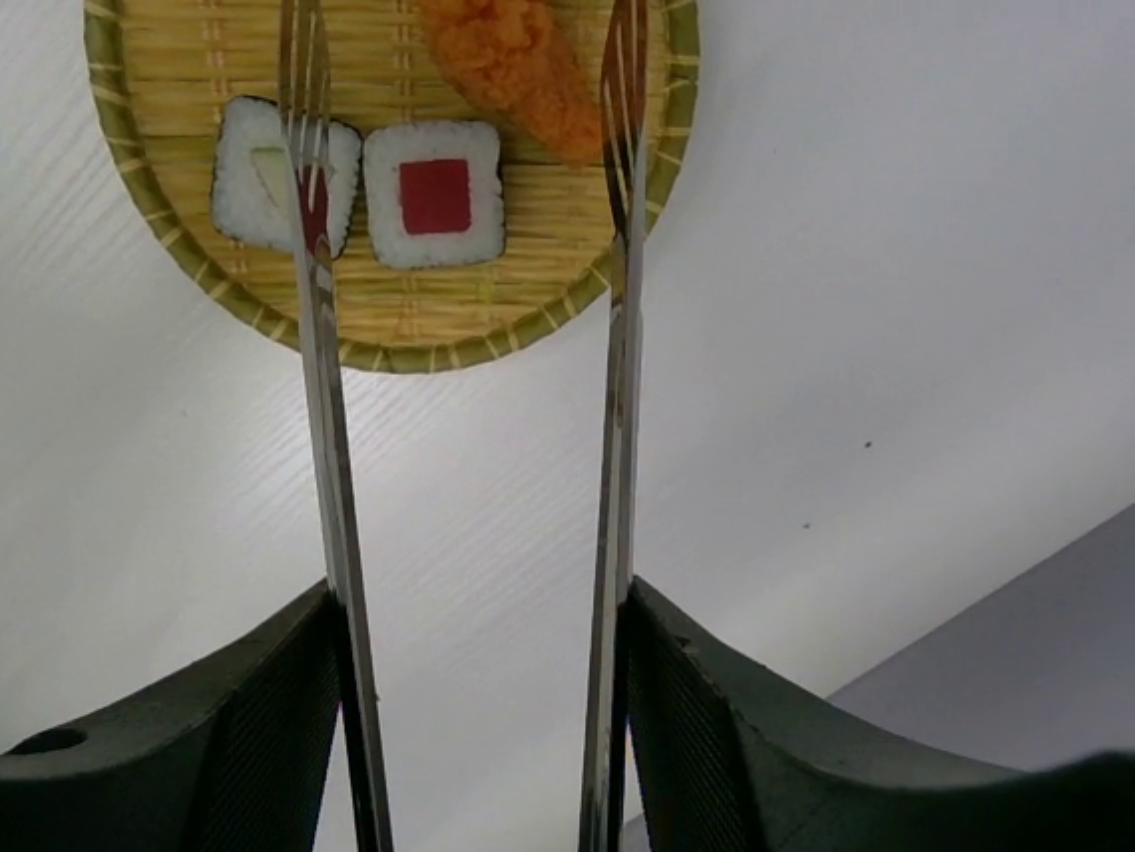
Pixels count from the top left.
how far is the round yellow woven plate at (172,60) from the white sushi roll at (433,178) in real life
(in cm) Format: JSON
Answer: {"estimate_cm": 8.3}
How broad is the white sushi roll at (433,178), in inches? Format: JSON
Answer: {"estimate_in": 1.6}
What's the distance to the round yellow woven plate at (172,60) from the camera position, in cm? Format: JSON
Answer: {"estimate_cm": 22.6}
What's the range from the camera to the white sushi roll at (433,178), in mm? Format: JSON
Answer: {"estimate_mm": 232}
